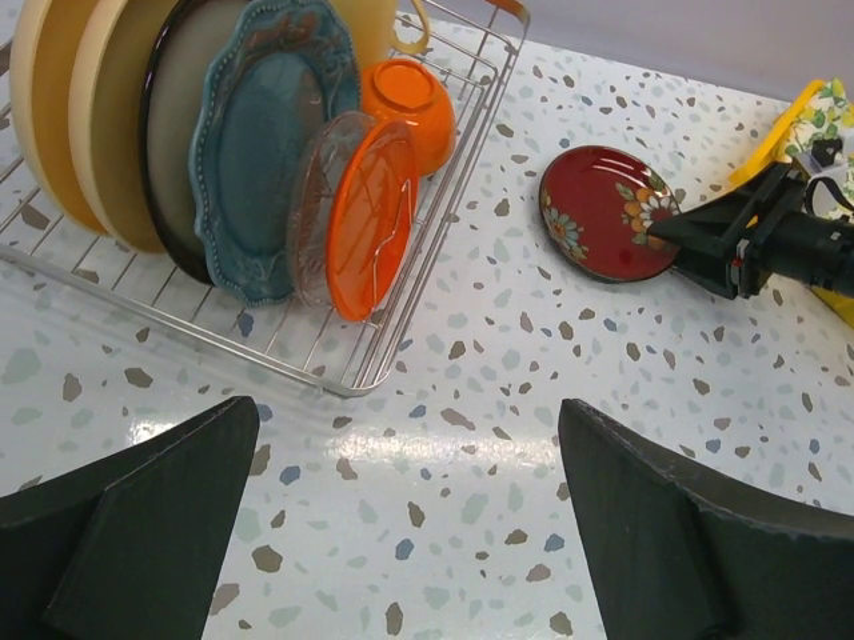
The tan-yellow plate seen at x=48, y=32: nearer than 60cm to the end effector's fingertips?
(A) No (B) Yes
(B) Yes
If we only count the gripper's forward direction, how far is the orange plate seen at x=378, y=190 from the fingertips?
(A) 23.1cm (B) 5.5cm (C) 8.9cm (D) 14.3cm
(A) 23.1cm
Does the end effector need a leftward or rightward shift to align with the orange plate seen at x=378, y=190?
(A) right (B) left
(B) left
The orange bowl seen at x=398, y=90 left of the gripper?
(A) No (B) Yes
(B) Yes
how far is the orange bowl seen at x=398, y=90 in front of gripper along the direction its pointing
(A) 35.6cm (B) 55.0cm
(A) 35.6cm
